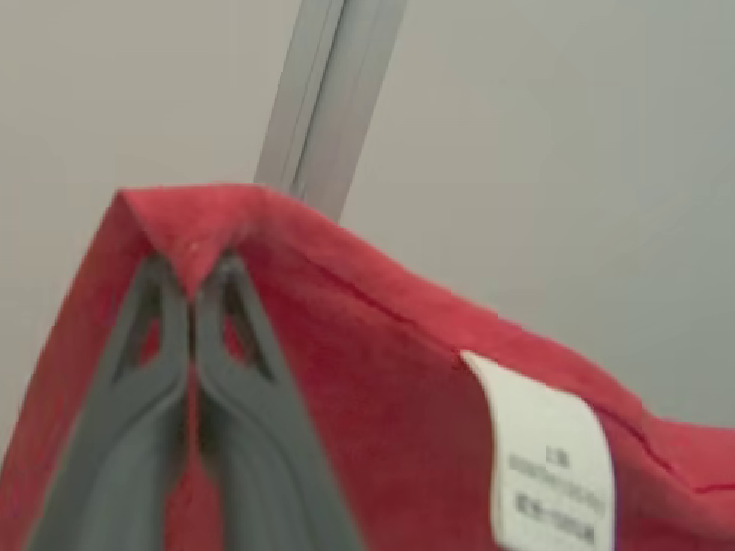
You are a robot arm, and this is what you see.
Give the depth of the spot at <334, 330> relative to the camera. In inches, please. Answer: 5.4 in
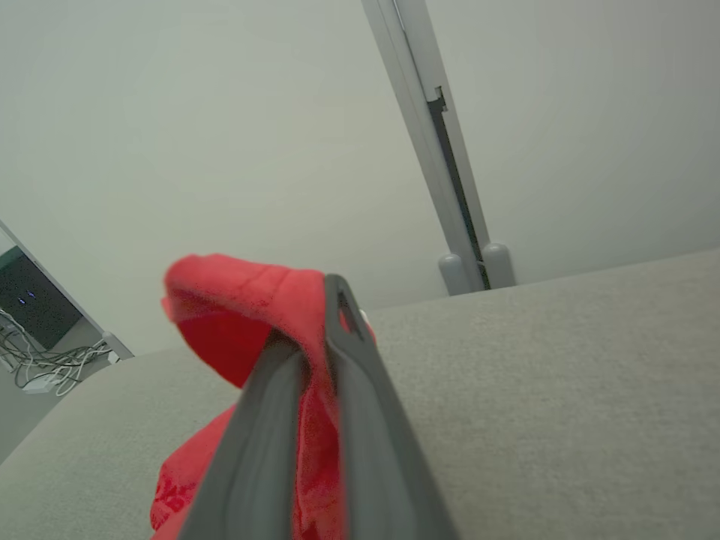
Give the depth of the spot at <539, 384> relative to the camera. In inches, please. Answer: 9.9 in
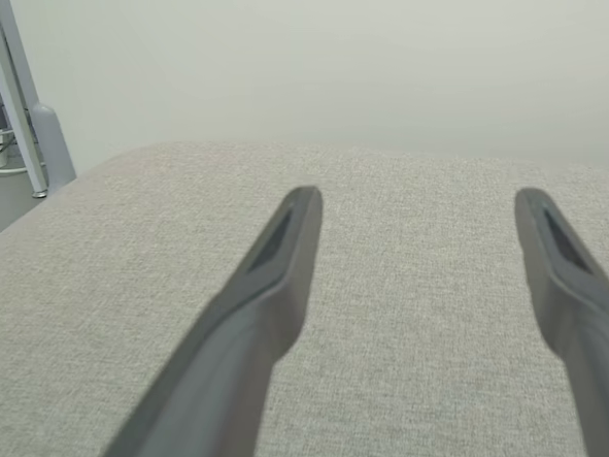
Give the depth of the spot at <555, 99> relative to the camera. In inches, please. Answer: 25.4 in
